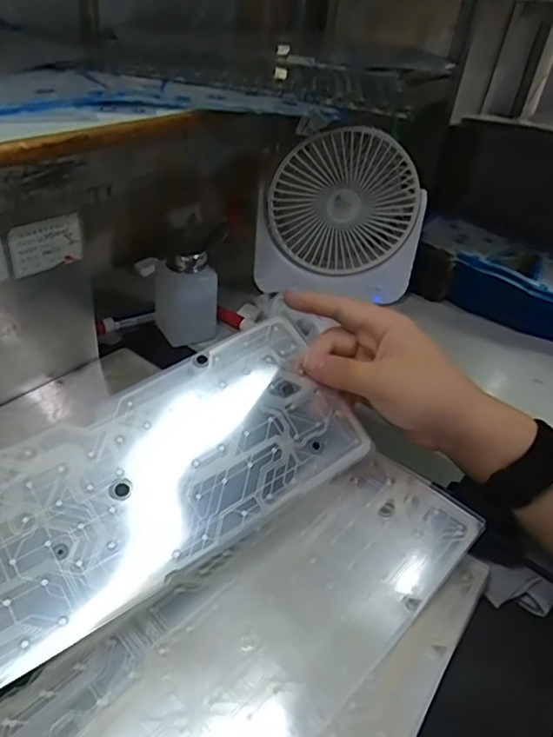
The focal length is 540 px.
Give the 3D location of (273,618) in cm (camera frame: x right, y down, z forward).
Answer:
(-0.2, 15.0, 32.1)

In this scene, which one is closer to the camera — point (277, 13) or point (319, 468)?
point (319, 468)

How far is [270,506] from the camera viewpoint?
0.338 metres

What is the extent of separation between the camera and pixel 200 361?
1.226ft

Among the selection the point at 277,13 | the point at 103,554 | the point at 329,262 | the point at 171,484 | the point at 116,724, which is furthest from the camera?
the point at 277,13

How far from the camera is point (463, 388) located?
350 mm

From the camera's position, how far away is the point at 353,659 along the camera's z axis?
1.001ft

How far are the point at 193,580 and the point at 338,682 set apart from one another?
0.338 feet

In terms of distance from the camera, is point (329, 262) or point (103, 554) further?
point (329, 262)

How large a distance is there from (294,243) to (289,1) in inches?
14.38

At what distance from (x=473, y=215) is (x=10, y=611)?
830 millimetres

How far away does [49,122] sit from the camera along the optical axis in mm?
297

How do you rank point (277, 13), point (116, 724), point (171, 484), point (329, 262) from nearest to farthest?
point (116, 724) → point (171, 484) → point (329, 262) → point (277, 13)

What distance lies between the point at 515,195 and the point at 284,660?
723 mm

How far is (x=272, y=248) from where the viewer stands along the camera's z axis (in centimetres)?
63.5

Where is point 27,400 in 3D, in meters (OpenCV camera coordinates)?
(-0.218, 0.028, 0.469)

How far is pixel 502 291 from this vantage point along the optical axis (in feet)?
2.176

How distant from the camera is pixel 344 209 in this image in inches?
23.85

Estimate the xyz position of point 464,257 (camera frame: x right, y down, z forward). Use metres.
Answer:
(0.240, -0.141, 0.681)

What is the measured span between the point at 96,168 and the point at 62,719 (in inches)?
11.71

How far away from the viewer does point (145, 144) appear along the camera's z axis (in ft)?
1.088

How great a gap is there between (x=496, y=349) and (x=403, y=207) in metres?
0.208

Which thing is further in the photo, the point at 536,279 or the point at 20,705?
the point at 536,279
